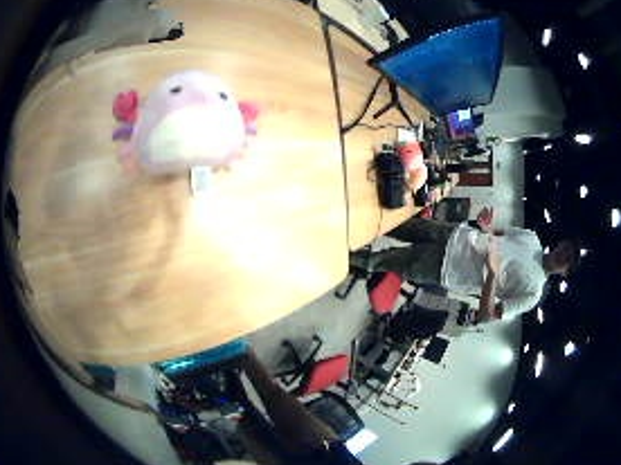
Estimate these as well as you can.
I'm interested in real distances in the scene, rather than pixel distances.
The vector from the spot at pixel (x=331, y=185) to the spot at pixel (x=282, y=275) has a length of 20.5 centimetres.
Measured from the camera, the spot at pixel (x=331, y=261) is 39.0 centimetres away.
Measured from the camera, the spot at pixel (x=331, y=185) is 34.6 centimetres away.
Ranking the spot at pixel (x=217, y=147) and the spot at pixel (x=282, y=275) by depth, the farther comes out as the spot at pixel (x=282, y=275).
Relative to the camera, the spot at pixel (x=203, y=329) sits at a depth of 23.6 centimetres.
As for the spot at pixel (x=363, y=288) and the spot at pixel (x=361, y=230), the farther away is the spot at pixel (x=363, y=288).
